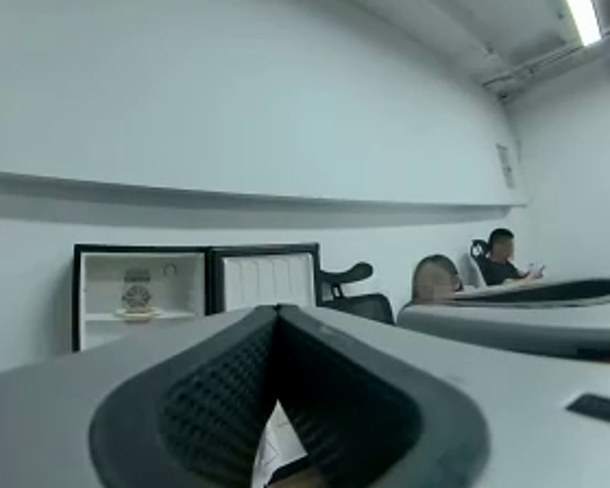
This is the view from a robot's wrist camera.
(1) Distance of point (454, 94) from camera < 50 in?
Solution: No.
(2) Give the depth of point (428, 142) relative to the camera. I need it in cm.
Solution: Approx. 244.3 cm.
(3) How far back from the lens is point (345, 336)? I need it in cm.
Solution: Approx. 9.7 cm.
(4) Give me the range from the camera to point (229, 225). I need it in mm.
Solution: Approx. 1491 mm.
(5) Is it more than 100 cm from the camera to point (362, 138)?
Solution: Yes.
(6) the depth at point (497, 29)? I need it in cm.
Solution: Approx. 271.4 cm.
